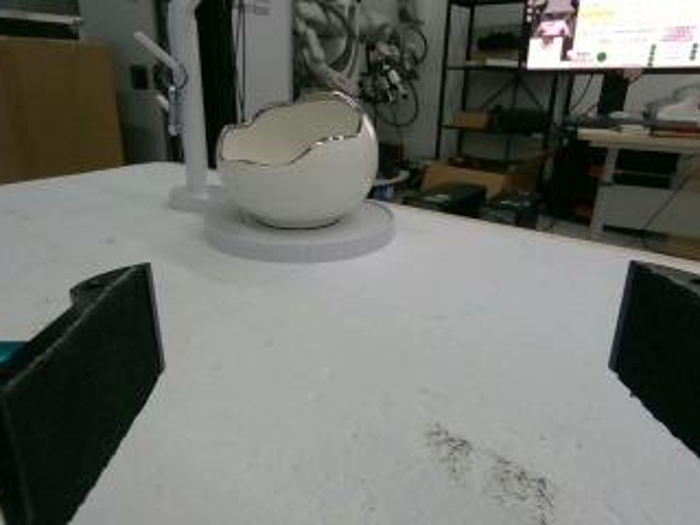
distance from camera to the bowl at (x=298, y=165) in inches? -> 13.4 inches
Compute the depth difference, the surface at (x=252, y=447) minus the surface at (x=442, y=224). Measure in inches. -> -10.7 inches
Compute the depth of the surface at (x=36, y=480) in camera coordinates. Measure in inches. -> 2.3 inches
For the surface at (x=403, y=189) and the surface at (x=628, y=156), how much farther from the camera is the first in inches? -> 70.4 inches
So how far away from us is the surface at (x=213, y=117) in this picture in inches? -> 62.0 inches
